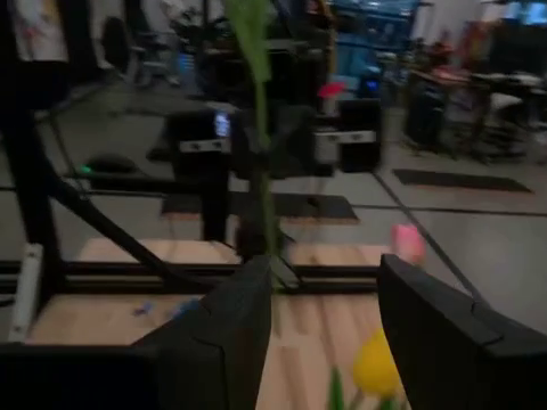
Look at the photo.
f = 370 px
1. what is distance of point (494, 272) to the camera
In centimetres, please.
224.5 cm
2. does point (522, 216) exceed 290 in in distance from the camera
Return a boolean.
false
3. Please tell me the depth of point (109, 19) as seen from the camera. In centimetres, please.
417.4 cm
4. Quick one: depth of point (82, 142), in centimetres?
342.2 cm
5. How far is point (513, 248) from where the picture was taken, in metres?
2.515 m
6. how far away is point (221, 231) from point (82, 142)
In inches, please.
118.3 in
